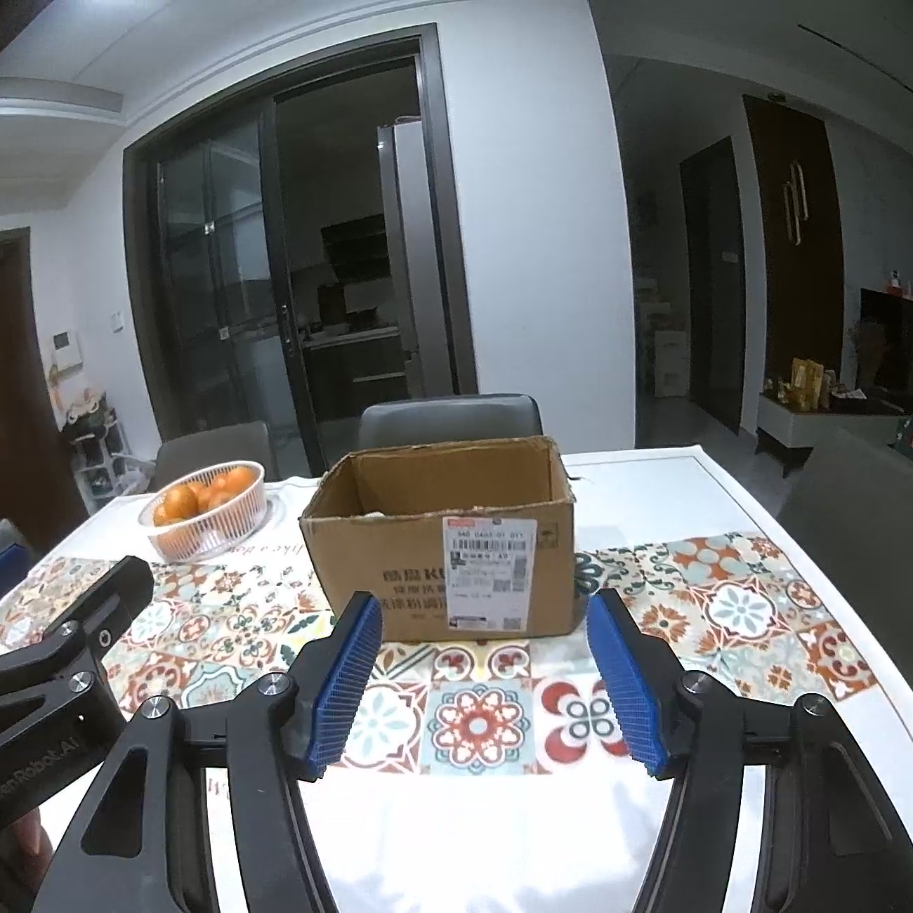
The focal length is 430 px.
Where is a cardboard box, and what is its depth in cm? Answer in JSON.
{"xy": [439, 541], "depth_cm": 34.7}
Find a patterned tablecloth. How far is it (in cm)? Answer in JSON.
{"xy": [491, 731], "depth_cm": 31.0}
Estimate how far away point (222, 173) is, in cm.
125.7
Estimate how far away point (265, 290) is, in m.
1.518
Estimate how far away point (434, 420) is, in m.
0.826
